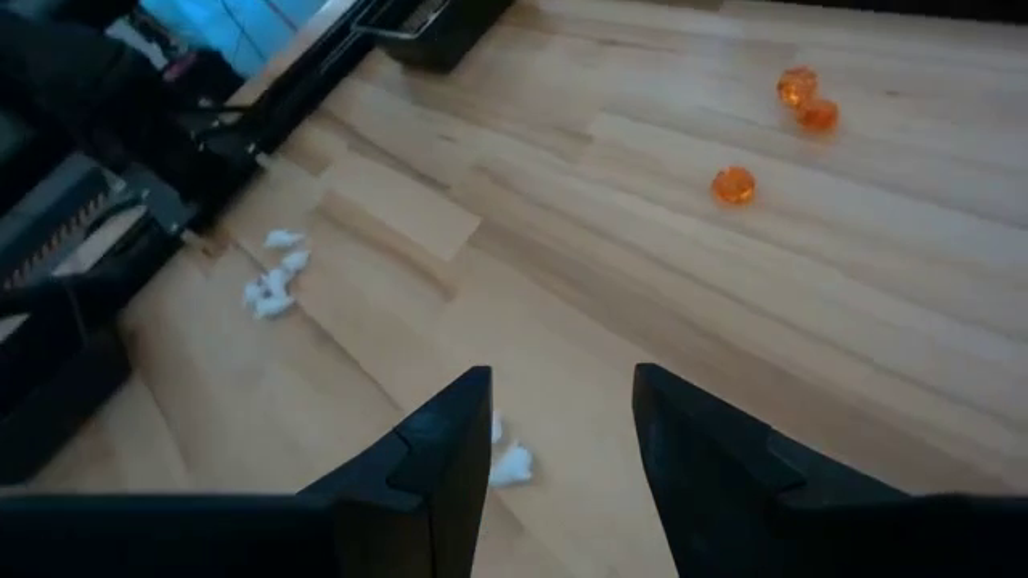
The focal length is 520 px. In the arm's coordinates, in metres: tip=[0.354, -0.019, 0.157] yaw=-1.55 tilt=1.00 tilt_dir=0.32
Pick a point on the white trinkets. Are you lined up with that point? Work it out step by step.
White trinkets: pixel (511, 466)
Where the gripper would land if it went straight down: (693, 513)
Offset right in the picture ≈ -0.084 m
Offset up in the picture ≈ 0.027 m
Picture right, in the arm's axes = (cos(yaw), sin(yaw)) = (cos(-1.55), sin(-1.55)) = (0.021, -1.000)
Picture up, in the arm's axes = (-sin(yaw), cos(yaw)) = (1.000, 0.021)
Move = offset right × picture right + offset up × picture up = -0.084 × (0.021, -1.000) + 0.027 × (1.000, 0.021) = (0.025, 0.085) m
Target = tip + move = (0.354, -0.019) + (0.025, 0.085) = (0.379, 0.066) m
Distance to move = √(0.025² + 0.085²) = 0.089 m
Lined up (within 0.02 m)? 0.089 ≥ 0.02, so no
